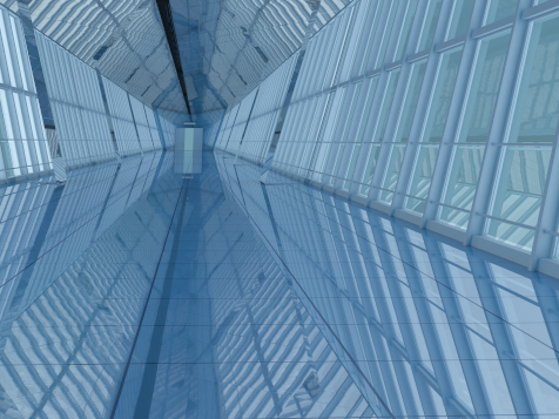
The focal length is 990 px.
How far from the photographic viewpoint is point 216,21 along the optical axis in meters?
25.0

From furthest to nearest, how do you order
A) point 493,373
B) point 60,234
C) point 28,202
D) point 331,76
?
point 331,76, point 28,202, point 60,234, point 493,373

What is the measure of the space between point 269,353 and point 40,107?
20.2 meters

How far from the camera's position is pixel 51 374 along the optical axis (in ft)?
15.8

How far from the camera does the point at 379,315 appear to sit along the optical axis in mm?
6388

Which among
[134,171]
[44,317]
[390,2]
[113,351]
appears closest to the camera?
[113,351]

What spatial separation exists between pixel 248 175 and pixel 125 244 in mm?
20439

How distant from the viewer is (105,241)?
35.0 ft

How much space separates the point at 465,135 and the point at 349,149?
5546 mm

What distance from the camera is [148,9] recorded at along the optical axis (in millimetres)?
21539

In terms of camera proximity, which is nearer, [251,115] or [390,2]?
[390,2]

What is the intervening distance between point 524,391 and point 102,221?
30.2ft

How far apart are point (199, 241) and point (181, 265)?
2.05m

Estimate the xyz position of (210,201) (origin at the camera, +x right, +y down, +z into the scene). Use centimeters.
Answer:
(-113, -15, 1760)

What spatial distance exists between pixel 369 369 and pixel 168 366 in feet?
2.89

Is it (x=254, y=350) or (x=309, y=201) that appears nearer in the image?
(x=254, y=350)

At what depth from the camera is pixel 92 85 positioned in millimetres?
43200

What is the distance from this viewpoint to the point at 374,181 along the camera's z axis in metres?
16.5

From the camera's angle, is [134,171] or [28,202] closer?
[28,202]

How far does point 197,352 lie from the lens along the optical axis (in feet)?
17.3

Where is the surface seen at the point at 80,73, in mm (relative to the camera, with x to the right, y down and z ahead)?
(-8400, -5383, 43111)

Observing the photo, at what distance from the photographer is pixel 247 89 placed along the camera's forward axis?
6275 centimetres

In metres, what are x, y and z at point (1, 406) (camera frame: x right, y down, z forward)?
(-1.03, 0.67, 4.28)
